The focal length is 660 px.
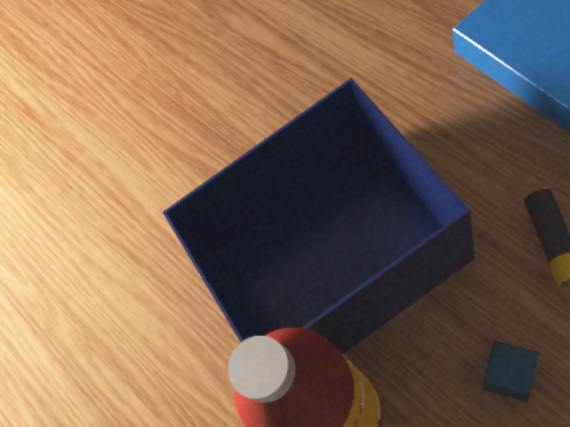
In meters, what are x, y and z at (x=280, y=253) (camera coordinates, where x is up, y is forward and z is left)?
(-0.032, 0.531, 0.003)

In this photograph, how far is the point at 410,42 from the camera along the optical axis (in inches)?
22.87

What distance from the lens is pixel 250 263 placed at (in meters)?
0.535

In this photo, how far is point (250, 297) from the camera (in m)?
0.523

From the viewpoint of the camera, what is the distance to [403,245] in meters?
0.503

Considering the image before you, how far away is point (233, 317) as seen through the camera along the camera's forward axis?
1.439ft

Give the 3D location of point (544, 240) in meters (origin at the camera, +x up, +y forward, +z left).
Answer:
(-0.019, 0.460, -0.184)

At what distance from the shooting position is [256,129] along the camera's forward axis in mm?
591

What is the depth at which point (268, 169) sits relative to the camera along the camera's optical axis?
1.642 ft

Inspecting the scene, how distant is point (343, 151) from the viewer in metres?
0.537

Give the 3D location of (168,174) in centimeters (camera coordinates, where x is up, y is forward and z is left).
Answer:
(3.5, 59.9, 10.5)

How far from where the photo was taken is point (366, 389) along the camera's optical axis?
1.335ft

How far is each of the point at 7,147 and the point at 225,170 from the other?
0.304 m
